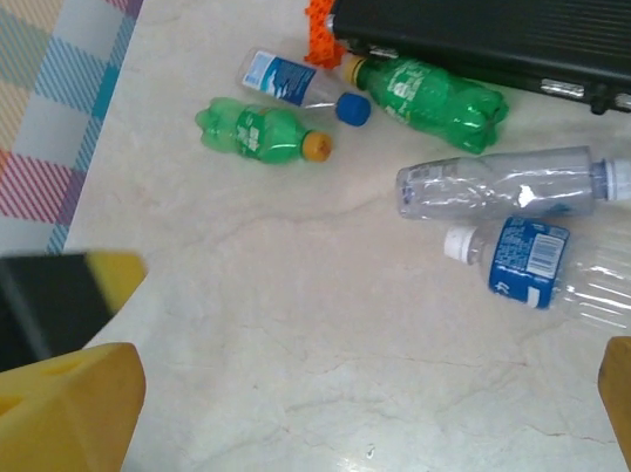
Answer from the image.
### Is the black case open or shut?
Shut

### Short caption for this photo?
Plastic bottles on a pale surface

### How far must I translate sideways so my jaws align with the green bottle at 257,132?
left: 110 millimetres

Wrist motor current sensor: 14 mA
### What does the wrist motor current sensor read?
The wrist motor current sensor reads 14 mA.

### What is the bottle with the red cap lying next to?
No bottle here has a red cap; the caps are yellow-orange, blue and white.

